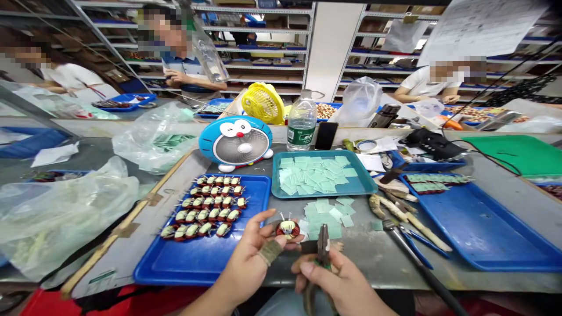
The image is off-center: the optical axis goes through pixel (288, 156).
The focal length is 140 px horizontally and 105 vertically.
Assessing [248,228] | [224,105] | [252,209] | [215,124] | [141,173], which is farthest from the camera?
[224,105]

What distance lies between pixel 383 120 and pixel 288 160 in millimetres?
485

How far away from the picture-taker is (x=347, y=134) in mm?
624

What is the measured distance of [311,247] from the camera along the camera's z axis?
0.252 m

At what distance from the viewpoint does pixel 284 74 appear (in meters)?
1.837

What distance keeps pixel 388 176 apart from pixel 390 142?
0.205 metres

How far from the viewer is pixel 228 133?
1.285 feet

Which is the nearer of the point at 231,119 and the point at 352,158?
the point at 231,119

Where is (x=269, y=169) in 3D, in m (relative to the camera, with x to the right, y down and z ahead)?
(-0.073, 0.068, 0.542)

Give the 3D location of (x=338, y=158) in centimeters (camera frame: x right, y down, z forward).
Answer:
(21.1, 1.4, 58.6)

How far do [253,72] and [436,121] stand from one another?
210.7cm

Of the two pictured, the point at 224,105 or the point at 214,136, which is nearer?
the point at 214,136

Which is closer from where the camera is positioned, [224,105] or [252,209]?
[252,209]

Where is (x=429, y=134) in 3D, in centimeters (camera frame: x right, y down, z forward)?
(53.6, -10.8, 52.7)

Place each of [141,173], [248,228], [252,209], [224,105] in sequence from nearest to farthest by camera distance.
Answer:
[248,228] < [252,209] < [141,173] < [224,105]

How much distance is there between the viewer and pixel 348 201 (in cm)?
45.4

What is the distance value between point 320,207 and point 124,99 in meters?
1.629

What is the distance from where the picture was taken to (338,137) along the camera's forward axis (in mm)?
623

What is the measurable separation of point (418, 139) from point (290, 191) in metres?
0.568

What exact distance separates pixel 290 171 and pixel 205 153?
0.290 meters

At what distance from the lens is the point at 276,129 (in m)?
0.597

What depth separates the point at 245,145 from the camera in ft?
1.496

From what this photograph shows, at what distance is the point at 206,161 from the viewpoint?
53.7 cm
